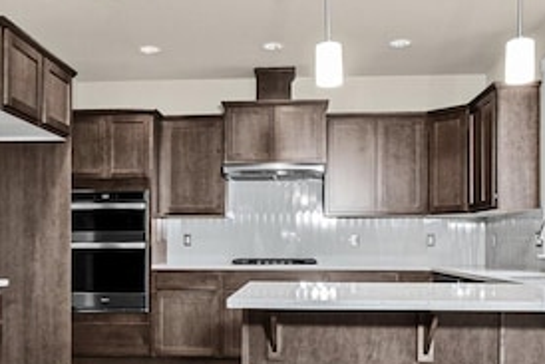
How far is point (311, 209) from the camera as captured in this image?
20.3ft

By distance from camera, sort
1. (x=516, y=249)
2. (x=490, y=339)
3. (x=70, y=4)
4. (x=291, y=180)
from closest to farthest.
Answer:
(x=490, y=339)
(x=70, y=4)
(x=516, y=249)
(x=291, y=180)

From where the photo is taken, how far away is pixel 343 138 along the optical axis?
5920 mm

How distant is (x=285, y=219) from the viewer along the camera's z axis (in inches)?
244

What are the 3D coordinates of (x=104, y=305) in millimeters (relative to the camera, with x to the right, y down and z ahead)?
(-1427, 1051, 5469)

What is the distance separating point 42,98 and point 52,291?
130 centimetres

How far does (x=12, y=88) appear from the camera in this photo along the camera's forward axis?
3.58 meters

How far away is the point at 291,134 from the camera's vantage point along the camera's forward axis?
573 centimetres

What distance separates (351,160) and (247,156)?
93 centimetres

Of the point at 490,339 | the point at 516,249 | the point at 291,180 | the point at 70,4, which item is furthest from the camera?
the point at 291,180

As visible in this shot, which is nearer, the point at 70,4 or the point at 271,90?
the point at 70,4

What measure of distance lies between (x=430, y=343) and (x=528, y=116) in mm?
2695

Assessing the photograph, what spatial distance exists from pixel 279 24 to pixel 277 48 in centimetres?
55

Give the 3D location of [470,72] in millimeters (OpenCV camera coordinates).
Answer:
(1779, -967, 6119)

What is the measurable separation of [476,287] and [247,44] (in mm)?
3019

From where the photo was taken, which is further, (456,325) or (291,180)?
(291,180)

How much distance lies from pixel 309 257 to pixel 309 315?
363 centimetres

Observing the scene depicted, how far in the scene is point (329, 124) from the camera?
5.93 meters

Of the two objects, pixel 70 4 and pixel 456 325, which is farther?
pixel 70 4

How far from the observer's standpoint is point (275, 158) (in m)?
5.70

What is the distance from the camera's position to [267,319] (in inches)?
97.7

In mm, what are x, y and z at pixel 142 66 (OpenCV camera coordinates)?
(-1138, -988, 5815)

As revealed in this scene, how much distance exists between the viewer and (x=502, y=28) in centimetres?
493
